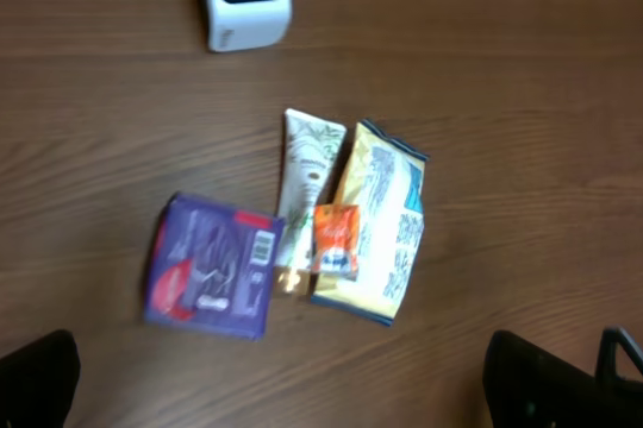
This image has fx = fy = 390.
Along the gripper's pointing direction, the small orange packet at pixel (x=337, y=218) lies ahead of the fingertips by 30.2 centimetres.
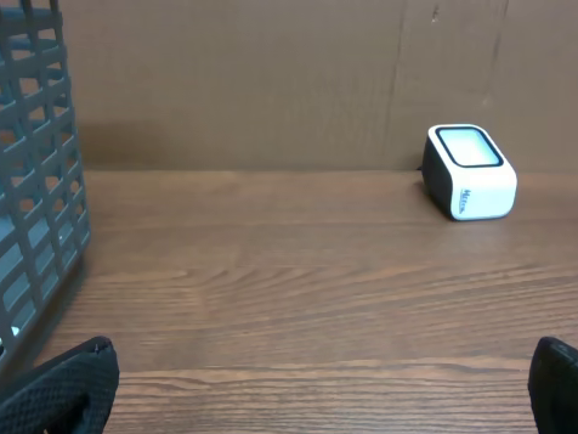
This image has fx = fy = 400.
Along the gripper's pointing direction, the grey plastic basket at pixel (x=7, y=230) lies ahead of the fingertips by 15.3 centimetres.
